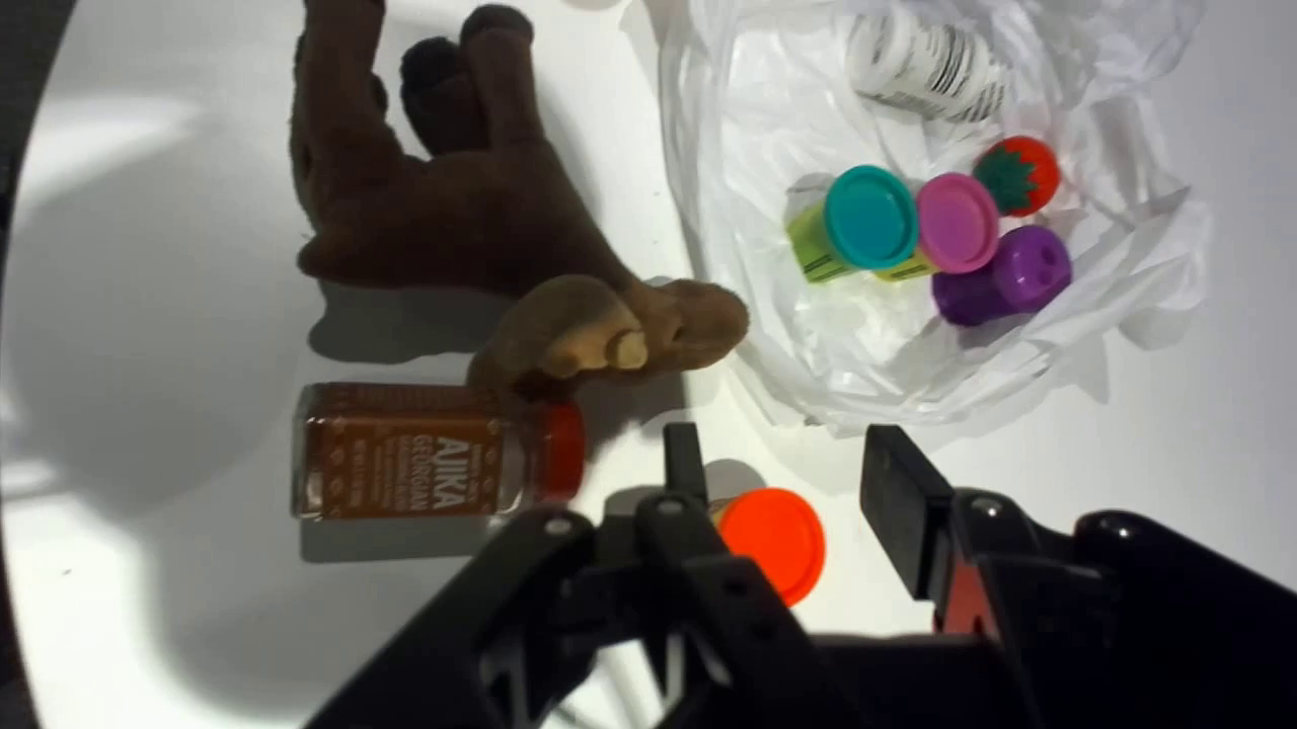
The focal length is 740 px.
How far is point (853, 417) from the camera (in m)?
0.336
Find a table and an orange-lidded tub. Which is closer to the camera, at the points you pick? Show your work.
Table: at (1236, 425), depth ≈ 52.7 cm
Orange-lidded tub: at (778, 547), depth ≈ 31.9 cm
Depths: 31.9 < 52.7
Answer: orange-lidded tub
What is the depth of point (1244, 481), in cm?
52.4
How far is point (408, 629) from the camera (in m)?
0.095
